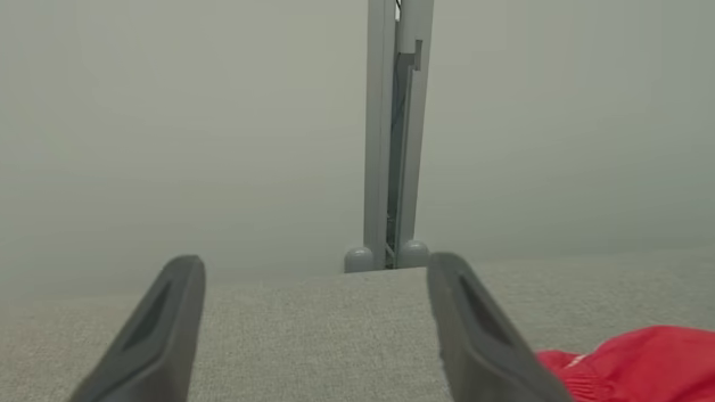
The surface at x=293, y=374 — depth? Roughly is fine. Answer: around 13 inches
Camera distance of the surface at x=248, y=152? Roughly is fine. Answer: around 27 inches
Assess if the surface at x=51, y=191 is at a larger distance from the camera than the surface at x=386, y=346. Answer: yes
